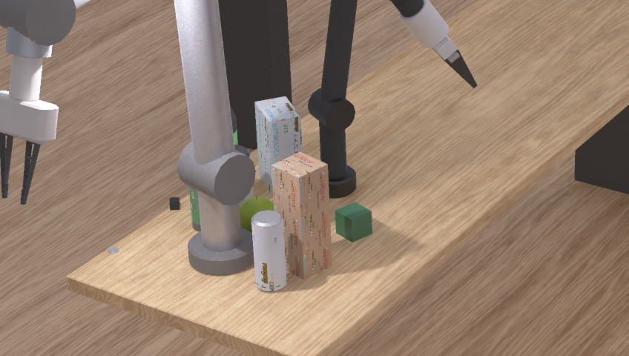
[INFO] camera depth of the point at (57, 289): 4.49 m
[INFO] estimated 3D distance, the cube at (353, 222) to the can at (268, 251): 0.22 m
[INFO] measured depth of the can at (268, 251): 3.02 m
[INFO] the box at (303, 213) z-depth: 3.04 m
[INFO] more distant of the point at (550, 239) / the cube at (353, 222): the point at (550, 239)
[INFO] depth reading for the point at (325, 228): 3.09 m
